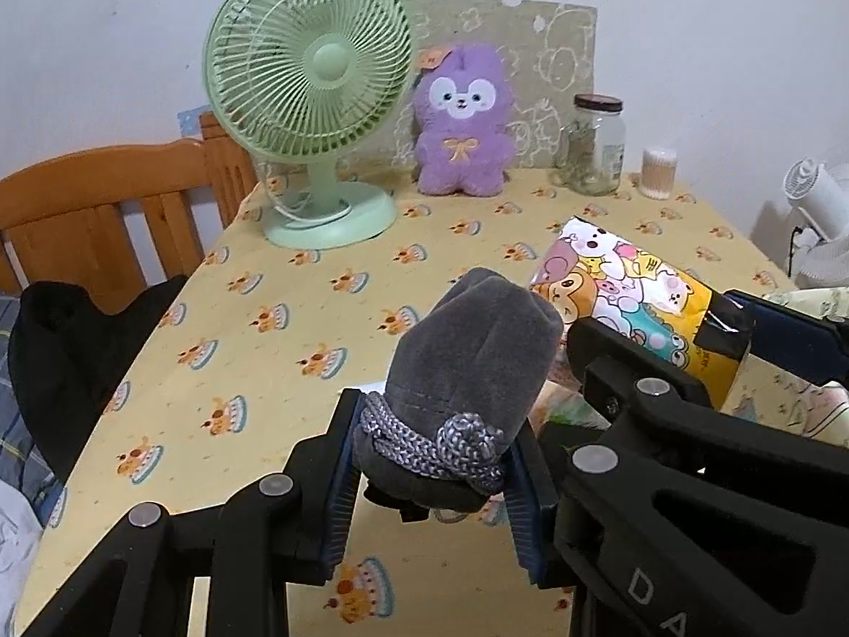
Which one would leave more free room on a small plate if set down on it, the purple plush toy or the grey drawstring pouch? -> the grey drawstring pouch
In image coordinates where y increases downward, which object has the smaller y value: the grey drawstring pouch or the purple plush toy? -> the purple plush toy
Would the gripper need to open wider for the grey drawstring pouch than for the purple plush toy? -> no
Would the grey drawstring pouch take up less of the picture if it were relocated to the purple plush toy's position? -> yes
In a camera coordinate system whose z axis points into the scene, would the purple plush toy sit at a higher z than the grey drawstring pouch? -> yes
